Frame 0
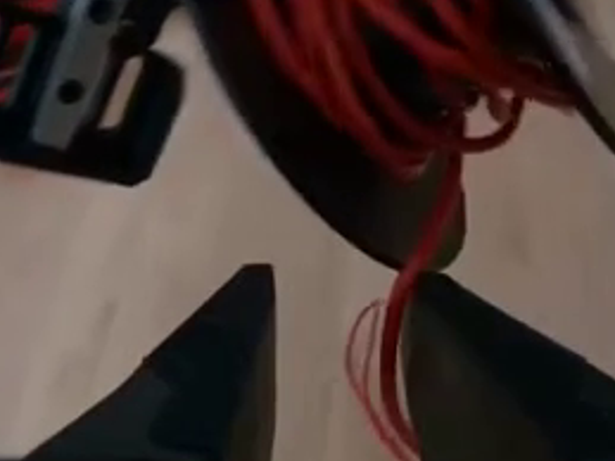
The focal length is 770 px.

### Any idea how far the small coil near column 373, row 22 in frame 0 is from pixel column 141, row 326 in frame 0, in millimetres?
~325 mm

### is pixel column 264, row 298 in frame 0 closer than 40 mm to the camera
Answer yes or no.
no

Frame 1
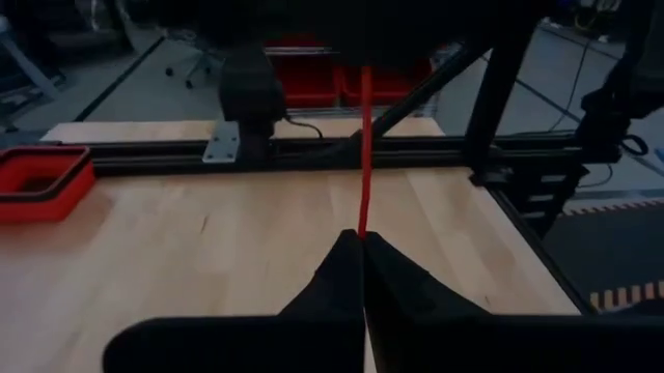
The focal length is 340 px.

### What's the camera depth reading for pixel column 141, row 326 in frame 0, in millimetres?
Depth: 418 mm.

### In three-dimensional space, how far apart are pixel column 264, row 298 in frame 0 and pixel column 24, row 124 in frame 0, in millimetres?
Best guess: 95 mm.

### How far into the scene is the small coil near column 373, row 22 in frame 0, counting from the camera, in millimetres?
The depth is 121 mm.

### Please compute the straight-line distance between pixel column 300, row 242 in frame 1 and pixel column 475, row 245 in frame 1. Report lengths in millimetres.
That's roughly 220 mm.

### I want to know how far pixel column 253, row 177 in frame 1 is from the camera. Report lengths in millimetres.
Roughly 521 mm.

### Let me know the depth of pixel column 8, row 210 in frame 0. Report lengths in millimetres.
I'd estimate 521 mm.

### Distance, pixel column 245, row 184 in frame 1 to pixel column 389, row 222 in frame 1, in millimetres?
I get 223 mm.

